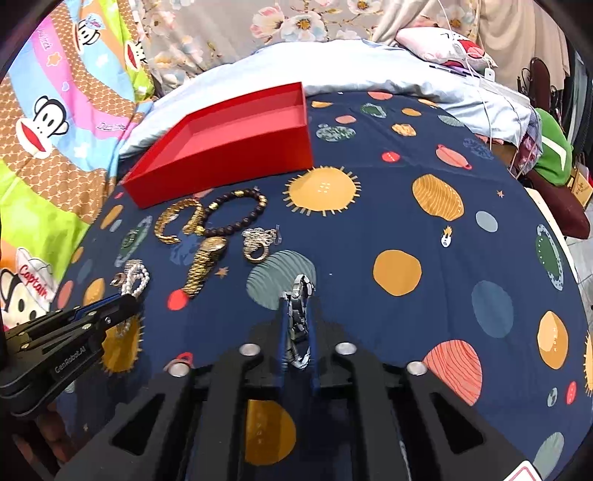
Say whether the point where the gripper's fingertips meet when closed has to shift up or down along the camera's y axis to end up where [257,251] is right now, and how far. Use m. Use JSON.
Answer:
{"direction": "up", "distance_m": 0.035}

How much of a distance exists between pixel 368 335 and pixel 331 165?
0.566 feet

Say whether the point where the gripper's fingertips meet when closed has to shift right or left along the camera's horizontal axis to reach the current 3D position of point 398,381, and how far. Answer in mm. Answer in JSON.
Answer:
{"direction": "right", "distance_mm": 35}

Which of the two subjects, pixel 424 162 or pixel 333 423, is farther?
pixel 424 162

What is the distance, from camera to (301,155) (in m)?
0.212

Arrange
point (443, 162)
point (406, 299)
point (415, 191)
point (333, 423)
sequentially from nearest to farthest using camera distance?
point (333, 423)
point (406, 299)
point (415, 191)
point (443, 162)

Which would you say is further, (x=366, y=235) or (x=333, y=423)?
(x=366, y=235)

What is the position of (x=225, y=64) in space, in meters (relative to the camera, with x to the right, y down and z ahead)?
(-0.378, -0.967, 0.864)

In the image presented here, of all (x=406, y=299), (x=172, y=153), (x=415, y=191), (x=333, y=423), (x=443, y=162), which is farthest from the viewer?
(x=172, y=153)

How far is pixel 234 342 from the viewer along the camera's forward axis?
0.137 m

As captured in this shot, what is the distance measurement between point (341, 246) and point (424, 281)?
0.213ft

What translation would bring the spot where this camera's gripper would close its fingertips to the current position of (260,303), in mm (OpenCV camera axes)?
(-26, 0, 22)

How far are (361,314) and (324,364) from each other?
0.069 meters

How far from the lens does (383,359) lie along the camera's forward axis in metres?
0.113

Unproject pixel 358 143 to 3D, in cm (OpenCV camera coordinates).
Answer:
(7.3, -12.7, 24.8)

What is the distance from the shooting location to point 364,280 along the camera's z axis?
0.146m

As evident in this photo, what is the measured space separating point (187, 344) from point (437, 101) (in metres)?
0.579

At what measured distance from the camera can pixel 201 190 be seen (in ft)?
0.801

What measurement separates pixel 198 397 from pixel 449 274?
160 millimetres

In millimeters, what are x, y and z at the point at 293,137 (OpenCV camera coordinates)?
(-4, -104, 196)

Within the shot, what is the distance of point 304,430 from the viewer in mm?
97

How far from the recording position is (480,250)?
0.137 m

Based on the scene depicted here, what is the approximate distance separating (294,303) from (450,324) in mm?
99

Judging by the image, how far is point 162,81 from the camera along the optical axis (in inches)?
31.18

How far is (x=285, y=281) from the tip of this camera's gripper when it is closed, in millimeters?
33

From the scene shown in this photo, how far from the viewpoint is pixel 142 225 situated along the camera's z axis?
23.9cm

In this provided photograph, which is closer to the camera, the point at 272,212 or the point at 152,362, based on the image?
the point at 152,362
